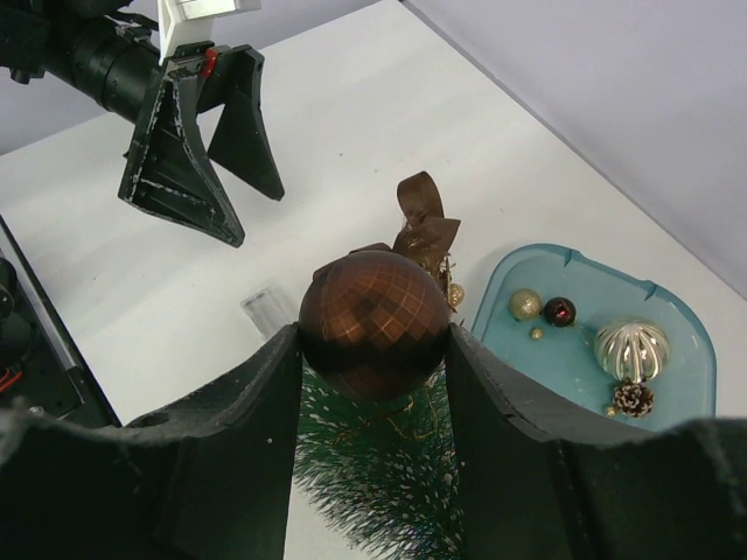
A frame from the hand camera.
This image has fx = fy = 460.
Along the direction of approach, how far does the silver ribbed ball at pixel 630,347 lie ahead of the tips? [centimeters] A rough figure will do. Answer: Something like 17cm.
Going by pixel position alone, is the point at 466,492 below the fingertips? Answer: Yes.
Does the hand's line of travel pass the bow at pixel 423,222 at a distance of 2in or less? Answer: no
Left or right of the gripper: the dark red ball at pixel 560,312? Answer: Right, I think.
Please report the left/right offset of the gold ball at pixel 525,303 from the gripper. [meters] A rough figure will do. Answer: Should be 0.17m to the right.
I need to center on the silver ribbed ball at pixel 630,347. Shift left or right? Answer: Right, as far as I can tell.
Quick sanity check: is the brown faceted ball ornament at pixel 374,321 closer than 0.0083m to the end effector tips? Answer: no
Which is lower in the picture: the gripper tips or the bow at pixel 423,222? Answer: The gripper tips are lower in the picture.
